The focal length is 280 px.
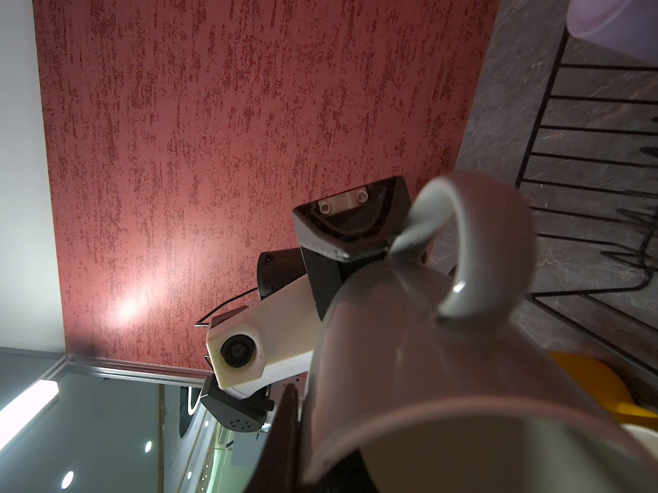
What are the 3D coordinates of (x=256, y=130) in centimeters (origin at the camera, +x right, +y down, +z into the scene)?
(-17.2, -25.2, 62.7)

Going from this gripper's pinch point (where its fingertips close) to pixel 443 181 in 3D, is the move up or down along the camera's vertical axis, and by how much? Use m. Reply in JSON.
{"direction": "up", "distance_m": 0.064}

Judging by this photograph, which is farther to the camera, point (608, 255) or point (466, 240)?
point (608, 255)

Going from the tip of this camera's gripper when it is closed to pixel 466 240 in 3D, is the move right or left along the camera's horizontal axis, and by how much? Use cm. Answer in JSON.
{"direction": "right", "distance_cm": 3.6}

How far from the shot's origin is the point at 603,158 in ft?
1.125

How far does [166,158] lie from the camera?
0.619 meters

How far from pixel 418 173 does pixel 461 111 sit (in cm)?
15.7

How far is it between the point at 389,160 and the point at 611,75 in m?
0.384

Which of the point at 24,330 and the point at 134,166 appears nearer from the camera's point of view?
the point at 134,166

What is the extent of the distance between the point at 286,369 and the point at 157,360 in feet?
2.548

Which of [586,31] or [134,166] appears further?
[134,166]

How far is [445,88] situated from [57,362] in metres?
1.195

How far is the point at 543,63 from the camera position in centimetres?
44.1

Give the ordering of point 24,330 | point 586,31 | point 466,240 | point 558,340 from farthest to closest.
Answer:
1. point 24,330
2. point 558,340
3. point 586,31
4. point 466,240

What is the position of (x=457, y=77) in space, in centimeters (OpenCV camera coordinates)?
(28.7, -35.9, 64.7)

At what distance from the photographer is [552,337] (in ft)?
1.232

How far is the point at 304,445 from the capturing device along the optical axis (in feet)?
0.213

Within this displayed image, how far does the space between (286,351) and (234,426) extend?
1.004 feet

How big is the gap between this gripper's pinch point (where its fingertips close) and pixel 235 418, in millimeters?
369

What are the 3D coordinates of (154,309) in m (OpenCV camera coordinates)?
(-0.482, 0.163, 0.727)

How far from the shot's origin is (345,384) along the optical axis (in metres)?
0.065

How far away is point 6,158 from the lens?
577 mm

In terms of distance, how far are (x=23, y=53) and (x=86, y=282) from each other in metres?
0.499

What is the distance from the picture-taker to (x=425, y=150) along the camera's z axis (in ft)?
2.255

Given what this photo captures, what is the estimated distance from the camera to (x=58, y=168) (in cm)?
59.5

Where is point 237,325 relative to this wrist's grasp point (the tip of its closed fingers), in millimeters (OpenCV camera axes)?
(-50, -3, 72)

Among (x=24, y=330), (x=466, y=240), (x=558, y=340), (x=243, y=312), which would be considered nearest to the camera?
(x=466, y=240)
